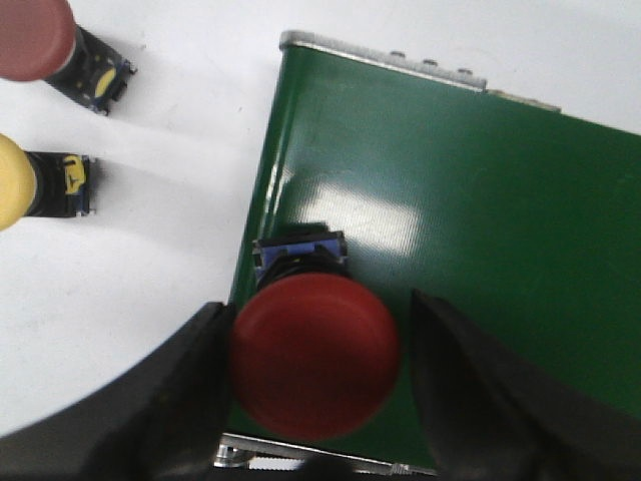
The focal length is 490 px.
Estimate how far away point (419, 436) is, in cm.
19.9
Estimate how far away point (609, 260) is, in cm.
20.1
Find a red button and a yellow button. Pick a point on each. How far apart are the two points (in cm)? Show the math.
Red button: at (314, 346), depth ~ 10.2 cm
Yellow button: at (16, 170), depth ~ 18.0 cm
Offset across the image ~ 11.8 cm
Depth offset = 18.0 - 10.2 = 7.8 cm
Total distance = sqrt(offset across the image**2 + depth offset**2) = sqrt(11.8**2 + 7.8**2) = 14.1 cm
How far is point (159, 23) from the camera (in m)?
0.251
